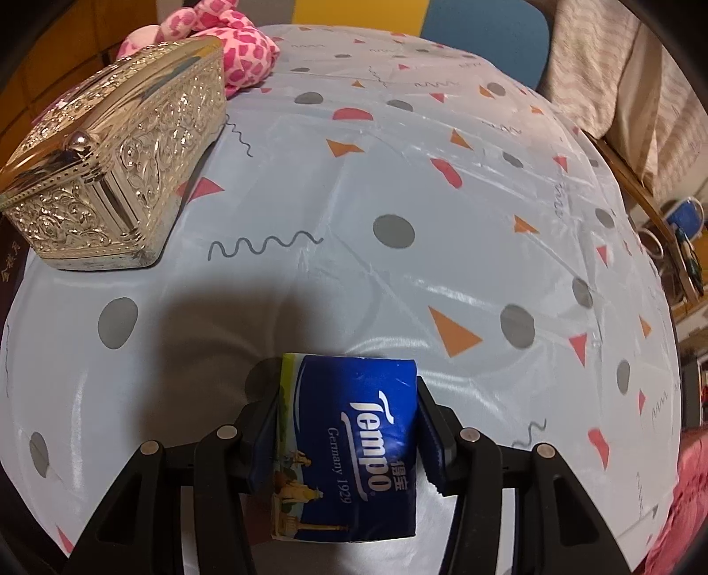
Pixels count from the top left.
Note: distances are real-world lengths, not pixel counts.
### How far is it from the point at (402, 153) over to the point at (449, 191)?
approximately 5.2 centimeters

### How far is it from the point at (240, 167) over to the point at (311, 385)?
approximately 16.7 centimeters

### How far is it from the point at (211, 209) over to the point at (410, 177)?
approximately 14.6 centimeters

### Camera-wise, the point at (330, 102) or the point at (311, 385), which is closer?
the point at (311, 385)

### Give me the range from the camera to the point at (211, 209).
approximately 15.2 centimeters

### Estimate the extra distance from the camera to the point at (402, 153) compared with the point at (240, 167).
approximately 2.7 centimeters

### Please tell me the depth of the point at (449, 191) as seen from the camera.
approximately 18.8 centimeters

